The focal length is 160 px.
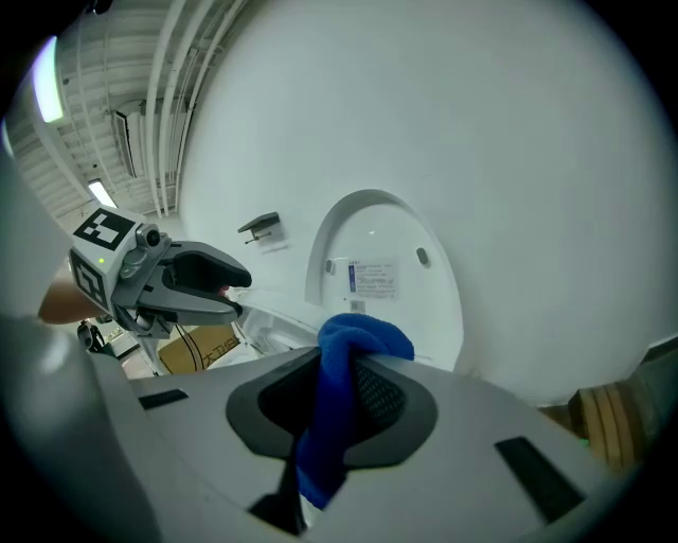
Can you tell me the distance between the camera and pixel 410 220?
1.163ft

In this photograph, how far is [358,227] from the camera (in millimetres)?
431

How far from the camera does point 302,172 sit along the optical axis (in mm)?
541

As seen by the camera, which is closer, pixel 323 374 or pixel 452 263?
pixel 323 374

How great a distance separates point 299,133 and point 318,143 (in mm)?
112

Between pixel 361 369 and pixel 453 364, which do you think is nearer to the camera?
pixel 361 369

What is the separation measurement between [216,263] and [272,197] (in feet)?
2.074

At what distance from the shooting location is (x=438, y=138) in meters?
0.288

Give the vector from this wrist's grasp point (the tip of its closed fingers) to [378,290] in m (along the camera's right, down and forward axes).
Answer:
(0.117, 0.004, 0.319)

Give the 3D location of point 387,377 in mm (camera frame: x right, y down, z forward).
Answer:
(22, 50, 64)

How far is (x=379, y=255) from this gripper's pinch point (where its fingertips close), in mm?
338

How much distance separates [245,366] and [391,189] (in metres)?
0.468

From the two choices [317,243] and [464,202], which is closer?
[464,202]

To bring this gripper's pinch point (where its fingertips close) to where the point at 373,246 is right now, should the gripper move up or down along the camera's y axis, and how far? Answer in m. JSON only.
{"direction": "up", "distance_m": 0.113}

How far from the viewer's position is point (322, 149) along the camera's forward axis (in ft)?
1.517

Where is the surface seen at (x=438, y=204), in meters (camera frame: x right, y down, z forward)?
(0.252, -0.164, 0.350)

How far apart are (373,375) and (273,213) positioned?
2.481 ft

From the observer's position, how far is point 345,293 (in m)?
0.480

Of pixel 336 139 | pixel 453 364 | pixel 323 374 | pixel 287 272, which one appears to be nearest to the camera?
pixel 323 374

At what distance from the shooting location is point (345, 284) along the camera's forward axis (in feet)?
1.563

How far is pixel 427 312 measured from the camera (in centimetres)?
35.9

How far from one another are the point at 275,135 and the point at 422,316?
33.74 inches

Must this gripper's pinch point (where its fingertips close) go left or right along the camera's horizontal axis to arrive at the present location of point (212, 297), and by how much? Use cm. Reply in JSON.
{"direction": "left", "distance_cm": 12.0}

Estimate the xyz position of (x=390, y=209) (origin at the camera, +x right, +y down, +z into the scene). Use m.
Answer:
(0.130, -0.149, 0.377)

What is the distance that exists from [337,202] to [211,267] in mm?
338

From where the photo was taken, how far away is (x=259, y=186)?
71.2cm

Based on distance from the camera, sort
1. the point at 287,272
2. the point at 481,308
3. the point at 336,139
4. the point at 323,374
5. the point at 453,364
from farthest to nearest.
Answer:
the point at 287,272 → the point at 336,139 → the point at 481,308 → the point at 453,364 → the point at 323,374
